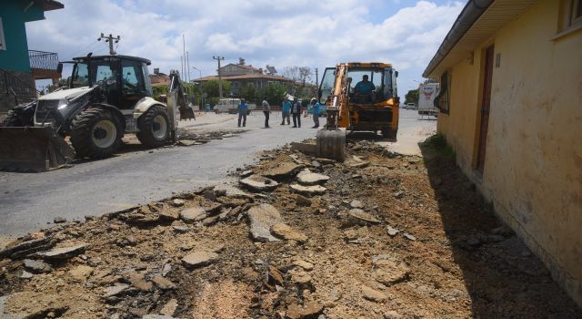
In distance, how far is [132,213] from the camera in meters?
4.84

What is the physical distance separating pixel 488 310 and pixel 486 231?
1862 mm

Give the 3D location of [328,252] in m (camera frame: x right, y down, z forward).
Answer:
(0.39, 0.95, 4.03)

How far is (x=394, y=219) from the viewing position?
198 inches

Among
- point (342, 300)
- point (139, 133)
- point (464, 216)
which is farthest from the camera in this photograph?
point (139, 133)

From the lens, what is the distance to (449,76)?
1099cm

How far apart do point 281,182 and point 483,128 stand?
3558 millimetres

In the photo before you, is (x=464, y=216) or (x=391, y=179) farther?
(x=391, y=179)

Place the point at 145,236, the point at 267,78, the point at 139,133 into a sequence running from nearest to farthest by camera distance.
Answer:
1. the point at 145,236
2. the point at 139,133
3. the point at 267,78

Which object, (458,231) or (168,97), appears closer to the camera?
(458,231)

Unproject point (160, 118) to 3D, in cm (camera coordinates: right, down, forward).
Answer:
(-395, -125, 1180)

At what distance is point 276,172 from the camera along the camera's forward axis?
6.69 metres

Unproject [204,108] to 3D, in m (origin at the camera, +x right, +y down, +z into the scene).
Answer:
(-12.62, -7.34, 56.59)

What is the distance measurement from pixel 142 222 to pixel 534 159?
4.34m

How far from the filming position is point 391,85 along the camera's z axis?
1302cm

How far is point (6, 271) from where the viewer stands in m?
3.49

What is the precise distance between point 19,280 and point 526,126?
5151 mm

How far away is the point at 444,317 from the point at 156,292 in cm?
232

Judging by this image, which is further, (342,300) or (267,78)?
(267,78)

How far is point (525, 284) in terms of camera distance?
132 inches

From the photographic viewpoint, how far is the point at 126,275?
3.50m

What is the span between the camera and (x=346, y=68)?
12.4 meters

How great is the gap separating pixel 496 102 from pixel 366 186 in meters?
2.26
